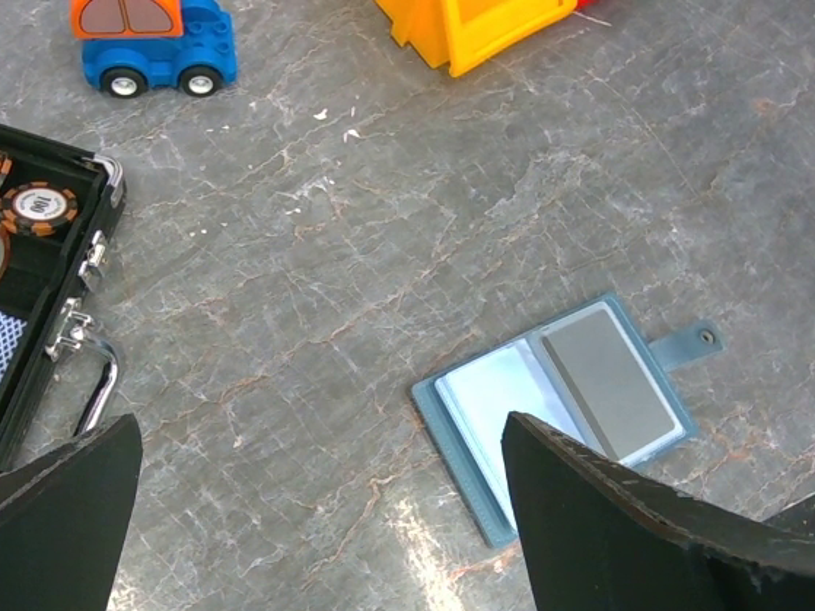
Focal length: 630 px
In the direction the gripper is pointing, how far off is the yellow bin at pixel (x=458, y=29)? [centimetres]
33.2 cm
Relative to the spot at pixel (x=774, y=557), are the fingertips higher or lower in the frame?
higher
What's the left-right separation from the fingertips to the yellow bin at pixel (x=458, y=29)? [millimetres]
right: 86 mm
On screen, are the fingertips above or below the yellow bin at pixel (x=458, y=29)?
below
